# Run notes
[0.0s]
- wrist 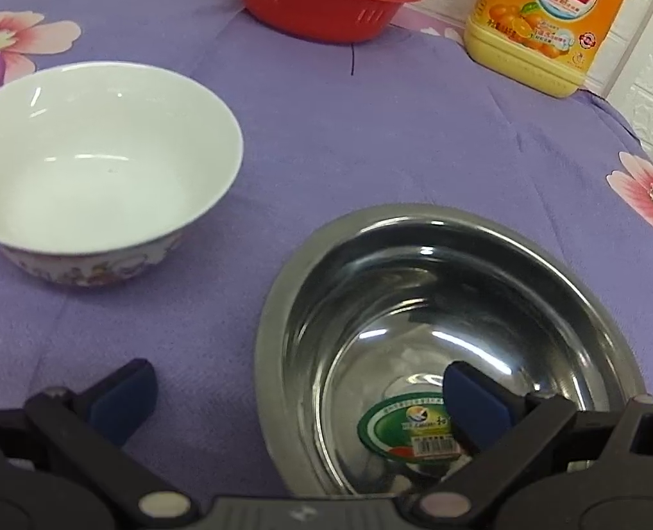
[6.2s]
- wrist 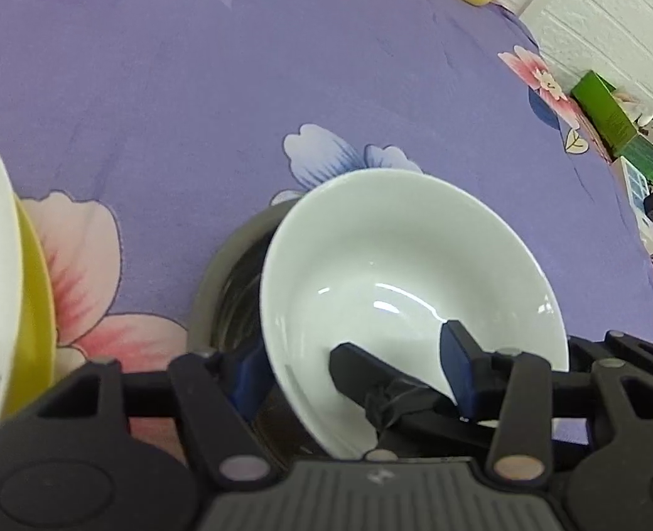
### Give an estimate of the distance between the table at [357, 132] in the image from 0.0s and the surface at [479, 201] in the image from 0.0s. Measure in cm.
8.6 centimeters

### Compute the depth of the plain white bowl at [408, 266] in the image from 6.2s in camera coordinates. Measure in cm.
18.1 centimeters

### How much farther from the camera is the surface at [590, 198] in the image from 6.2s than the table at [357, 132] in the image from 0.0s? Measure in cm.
11.5 centimeters

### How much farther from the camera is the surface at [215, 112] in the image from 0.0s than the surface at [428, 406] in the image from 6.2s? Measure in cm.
6.0 centimeters

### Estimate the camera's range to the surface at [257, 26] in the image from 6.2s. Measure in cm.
31.3 centimeters

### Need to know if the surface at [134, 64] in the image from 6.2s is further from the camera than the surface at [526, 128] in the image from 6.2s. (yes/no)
no

